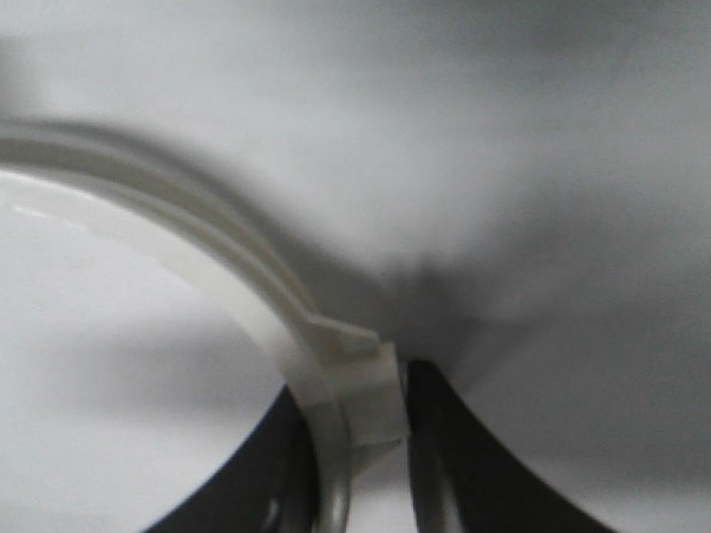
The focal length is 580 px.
Can you tell how far point (313, 96) is from the camera? Measure in mm.
Answer:
99 millimetres
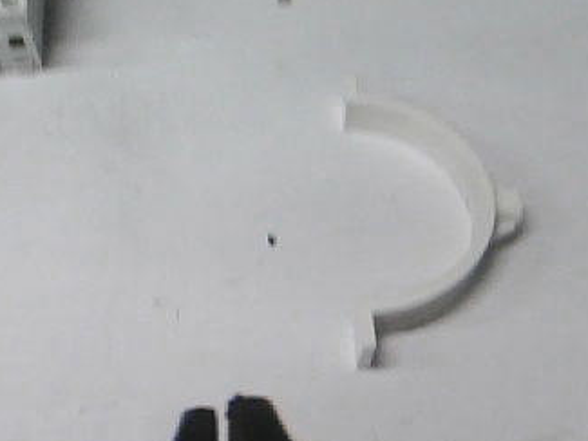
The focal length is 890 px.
Can you tell how far point (559, 109) is from the camera? Measure in mm.
Answer:
445 millimetres
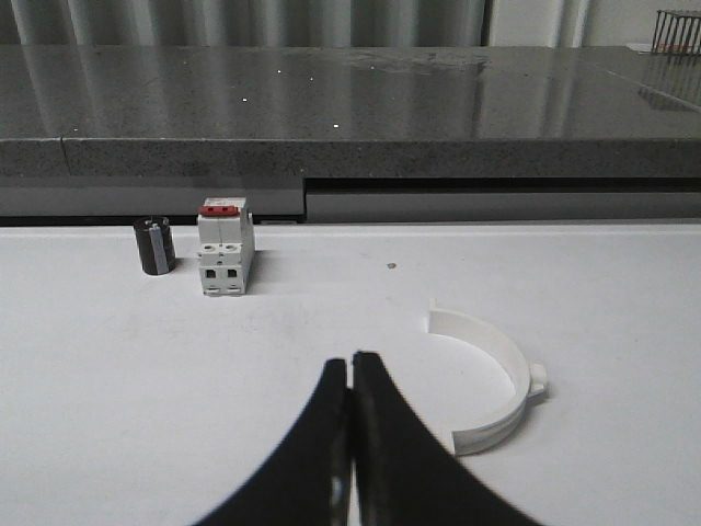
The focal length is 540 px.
Can you tell how far point (215, 317) is from the camera? Measure in mm.
Answer:
435 millimetres
